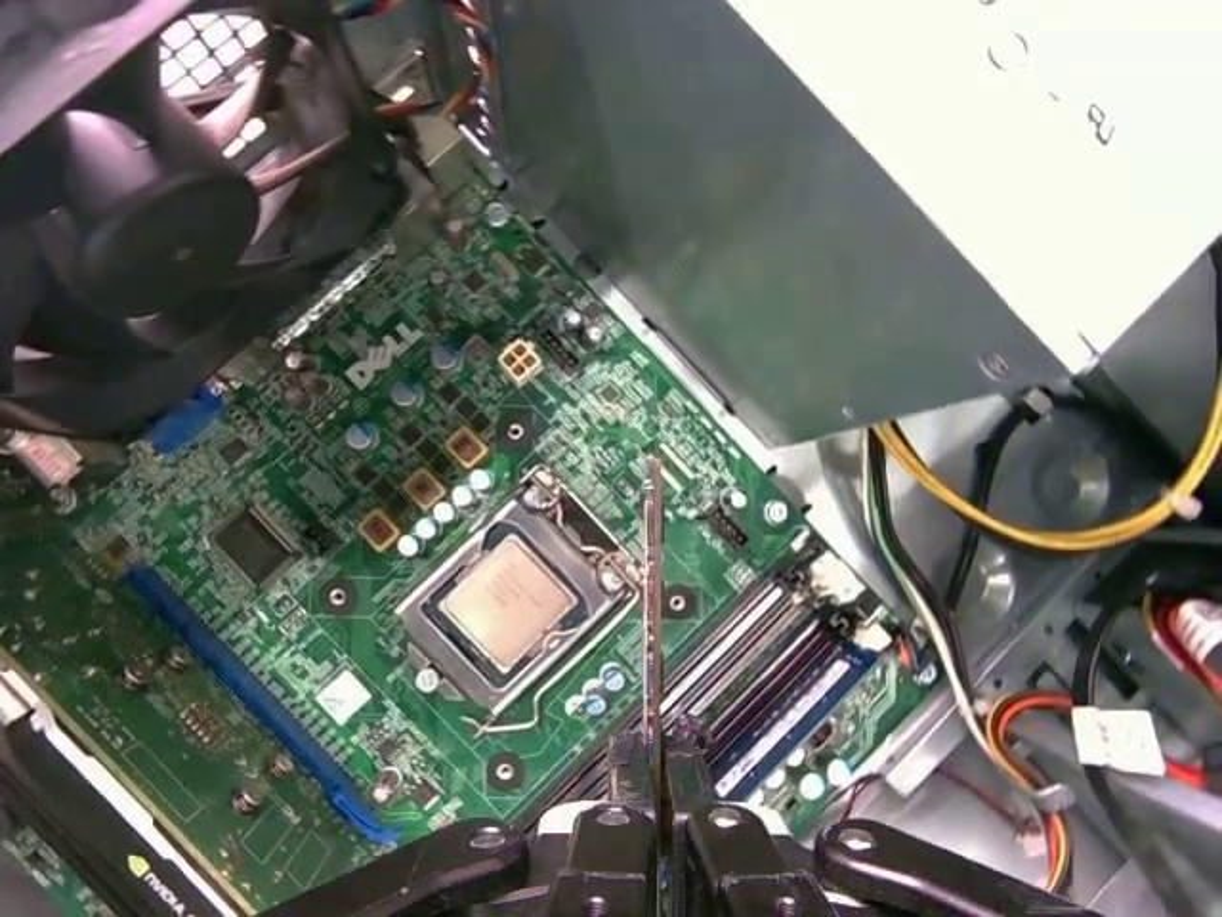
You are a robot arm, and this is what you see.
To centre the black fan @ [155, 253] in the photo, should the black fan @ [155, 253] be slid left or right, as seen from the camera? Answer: Right
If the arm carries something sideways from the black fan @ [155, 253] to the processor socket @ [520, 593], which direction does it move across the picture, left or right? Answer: Right
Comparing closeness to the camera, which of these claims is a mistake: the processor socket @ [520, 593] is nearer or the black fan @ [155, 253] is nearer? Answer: The processor socket is nearer
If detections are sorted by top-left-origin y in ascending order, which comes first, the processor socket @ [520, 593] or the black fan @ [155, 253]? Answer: The black fan
